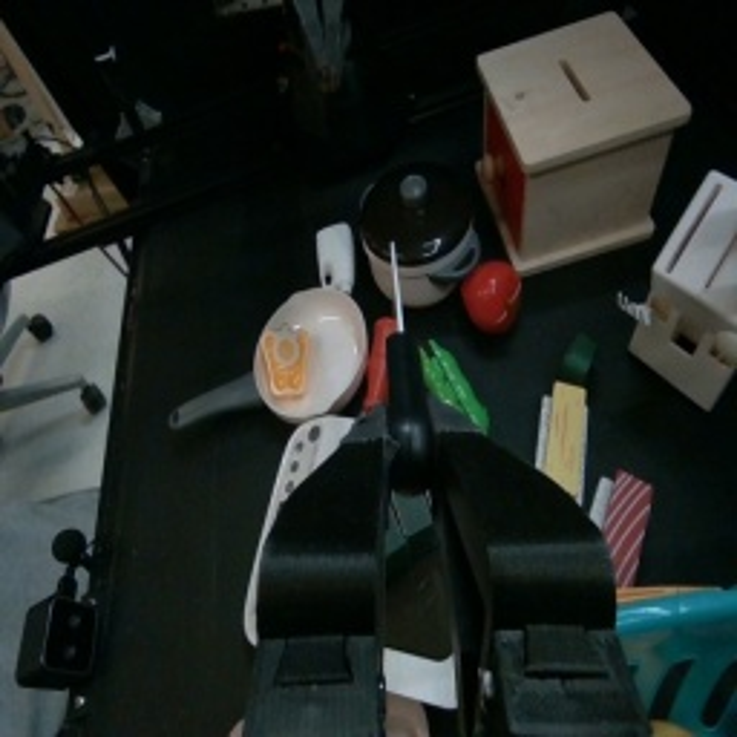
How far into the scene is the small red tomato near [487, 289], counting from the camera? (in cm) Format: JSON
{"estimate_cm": 42.7}
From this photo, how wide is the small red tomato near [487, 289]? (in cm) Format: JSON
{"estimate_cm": 5.4}
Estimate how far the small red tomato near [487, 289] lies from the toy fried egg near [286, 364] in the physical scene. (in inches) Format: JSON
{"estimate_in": 8.1}
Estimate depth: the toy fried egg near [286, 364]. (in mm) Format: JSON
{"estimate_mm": 458}
